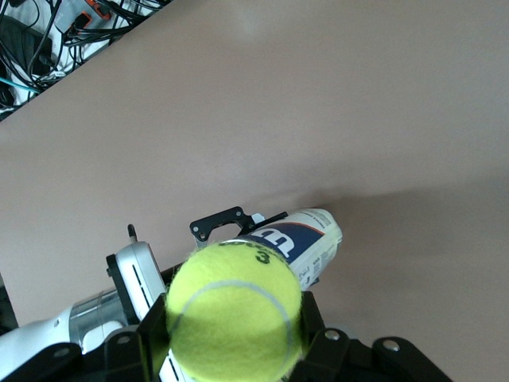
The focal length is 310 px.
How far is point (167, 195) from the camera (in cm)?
54.8
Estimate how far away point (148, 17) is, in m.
0.498
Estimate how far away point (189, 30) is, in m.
0.460
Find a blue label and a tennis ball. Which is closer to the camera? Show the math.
Blue label: pixel (290, 239), depth ~ 24.0 cm
Tennis ball: pixel (234, 294), depth ~ 12.0 cm
Depths: 12.0 < 24.0
Closer to the camera: tennis ball
